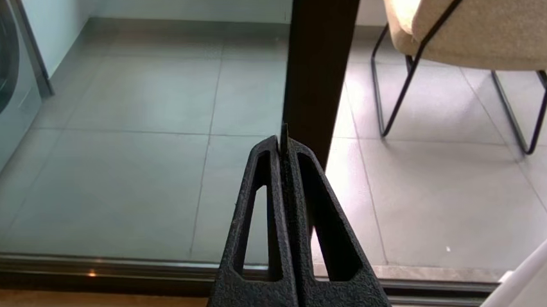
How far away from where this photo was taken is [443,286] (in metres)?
1.227

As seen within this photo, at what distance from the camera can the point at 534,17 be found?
4.481ft

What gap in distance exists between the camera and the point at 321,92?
0.696 m

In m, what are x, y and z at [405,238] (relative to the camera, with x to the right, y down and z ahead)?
(0.428, 0.283, 1.386)

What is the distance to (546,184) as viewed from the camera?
1.604 metres

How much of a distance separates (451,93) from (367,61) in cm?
42.9

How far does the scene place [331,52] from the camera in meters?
0.649

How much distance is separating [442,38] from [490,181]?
56.1 centimetres

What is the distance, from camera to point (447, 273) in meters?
1.286

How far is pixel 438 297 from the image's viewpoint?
121.7cm

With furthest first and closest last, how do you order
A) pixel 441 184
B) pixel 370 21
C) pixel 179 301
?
1. pixel 370 21
2. pixel 441 184
3. pixel 179 301

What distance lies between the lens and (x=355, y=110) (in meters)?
1.871

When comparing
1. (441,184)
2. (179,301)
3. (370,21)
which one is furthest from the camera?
(370,21)

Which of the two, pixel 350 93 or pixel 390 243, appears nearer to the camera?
pixel 390 243

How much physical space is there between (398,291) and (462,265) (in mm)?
259

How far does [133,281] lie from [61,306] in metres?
0.215

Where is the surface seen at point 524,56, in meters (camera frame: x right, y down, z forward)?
(0.847, -0.329, 1.481)

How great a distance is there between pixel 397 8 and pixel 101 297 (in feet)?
4.842

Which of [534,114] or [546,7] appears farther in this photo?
[534,114]

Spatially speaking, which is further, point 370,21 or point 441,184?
point 370,21

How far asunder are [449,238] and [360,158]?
434 millimetres

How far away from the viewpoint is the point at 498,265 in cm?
132.6

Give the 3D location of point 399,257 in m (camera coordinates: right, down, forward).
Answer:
(0.394, 0.331, 1.331)
